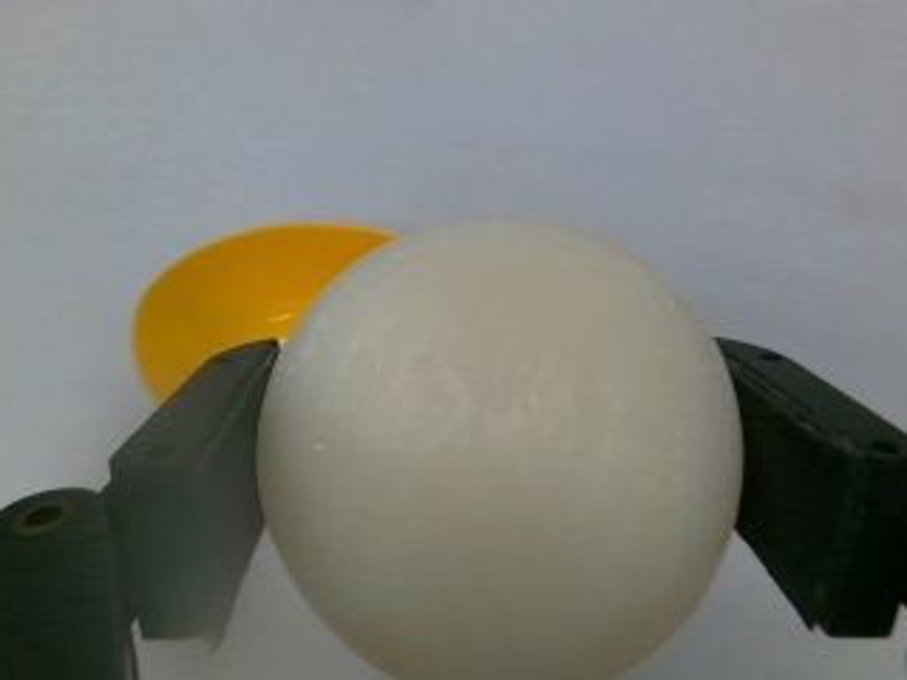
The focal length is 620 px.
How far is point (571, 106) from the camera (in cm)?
26.0
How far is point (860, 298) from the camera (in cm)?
20.3
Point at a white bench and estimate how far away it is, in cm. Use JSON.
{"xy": [687, 128], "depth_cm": 24.4}
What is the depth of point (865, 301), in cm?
20.2
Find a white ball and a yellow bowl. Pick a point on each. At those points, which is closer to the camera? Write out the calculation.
White ball: pixel (497, 449), depth ≈ 7.1 cm
Yellow bowl: pixel (239, 304), depth ≈ 19.3 cm
Comparison: 7.1 < 19.3
Closer: white ball
